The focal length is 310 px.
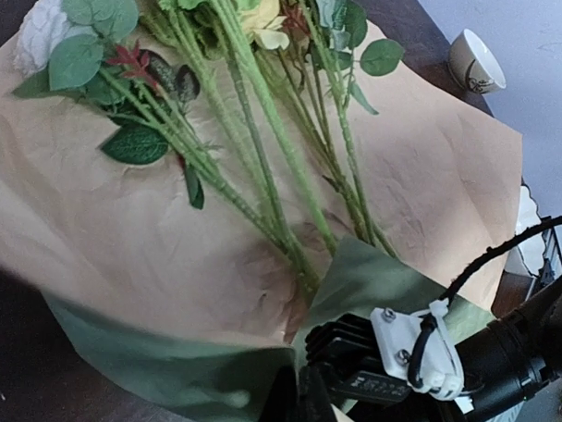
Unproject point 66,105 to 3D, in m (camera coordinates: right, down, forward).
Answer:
(-0.146, -0.072, 0.169)

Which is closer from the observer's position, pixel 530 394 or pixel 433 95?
pixel 530 394

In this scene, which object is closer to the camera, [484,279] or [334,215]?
[334,215]

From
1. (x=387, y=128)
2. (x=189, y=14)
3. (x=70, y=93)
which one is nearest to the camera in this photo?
(x=70, y=93)

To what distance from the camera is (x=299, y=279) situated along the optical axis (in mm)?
208

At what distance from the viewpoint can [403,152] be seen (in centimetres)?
29.9

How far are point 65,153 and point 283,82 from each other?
17.2 centimetres

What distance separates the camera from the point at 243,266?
19.5 cm

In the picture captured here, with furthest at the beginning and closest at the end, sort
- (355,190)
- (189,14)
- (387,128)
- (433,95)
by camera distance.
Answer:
(433,95)
(387,128)
(355,190)
(189,14)

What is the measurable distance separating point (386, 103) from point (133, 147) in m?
0.257

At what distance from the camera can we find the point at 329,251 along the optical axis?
22.6cm

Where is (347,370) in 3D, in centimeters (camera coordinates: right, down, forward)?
(2.5, 6.1, 10.7)

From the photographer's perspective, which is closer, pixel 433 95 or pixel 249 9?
pixel 249 9

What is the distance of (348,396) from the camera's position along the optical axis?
0.362ft

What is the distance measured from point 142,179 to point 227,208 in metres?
0.058

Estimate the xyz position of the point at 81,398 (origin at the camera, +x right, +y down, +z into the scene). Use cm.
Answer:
(-11.6, 10.5, 13.1)

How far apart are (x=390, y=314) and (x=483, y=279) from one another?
272 millimetres

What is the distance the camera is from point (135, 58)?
0.165m

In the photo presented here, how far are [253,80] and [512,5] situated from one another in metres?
0.597

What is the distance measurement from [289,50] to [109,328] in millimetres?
240

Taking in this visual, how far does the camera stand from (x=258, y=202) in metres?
0.211

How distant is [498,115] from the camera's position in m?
0.518

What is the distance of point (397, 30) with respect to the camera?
389 millimetres
